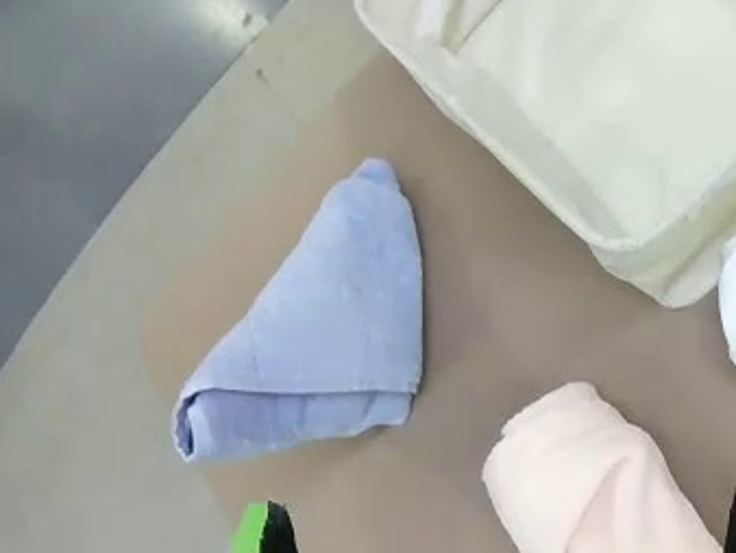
i need the depth for the spot at (x=144, y=303)
(in m) Answer: 2.02 metres
What depth does the camera see the spot at (x=316, y=35) at? (in m) Answer: 1.85 metres
Does the camera see the spot at (x=20, y=271) from a shorter distance than the spot at (x=168, y=321)? Answer: No
depth of the spot at (x=64, y=271)
(in m) Answer: 2.23 metres
The spot at (x=227, y=18) vs the spot at (x=162, y=375): is the first one nearer the camera? Answer: No
